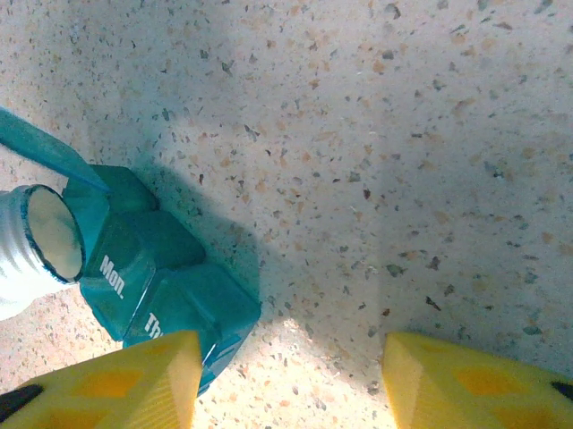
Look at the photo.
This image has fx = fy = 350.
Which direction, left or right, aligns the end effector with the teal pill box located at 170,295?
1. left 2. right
1
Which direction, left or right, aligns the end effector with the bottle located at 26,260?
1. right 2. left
2
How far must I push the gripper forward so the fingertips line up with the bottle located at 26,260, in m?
0.018 m
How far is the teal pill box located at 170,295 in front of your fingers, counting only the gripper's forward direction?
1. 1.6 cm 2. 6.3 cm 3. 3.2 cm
1
